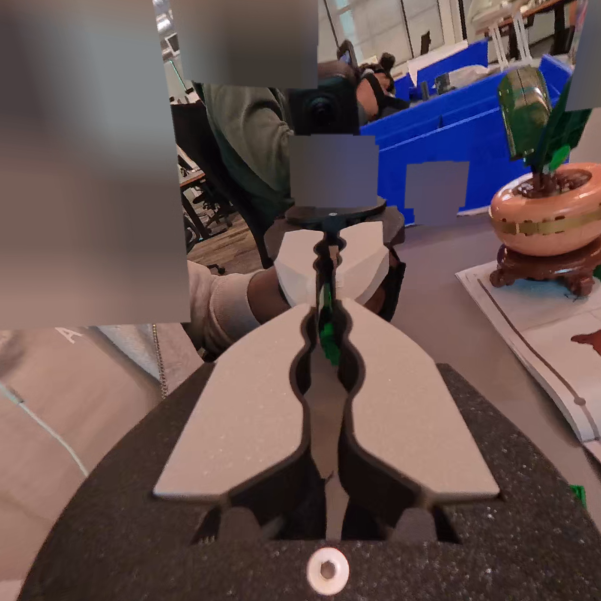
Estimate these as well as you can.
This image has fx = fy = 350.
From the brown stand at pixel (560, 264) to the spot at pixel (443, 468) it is 10 in.
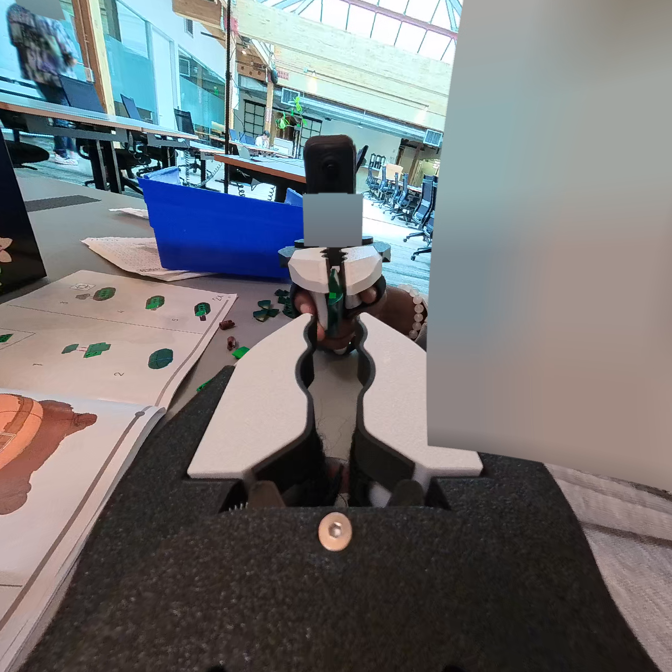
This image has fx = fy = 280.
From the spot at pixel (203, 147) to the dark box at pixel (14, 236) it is 173 in.
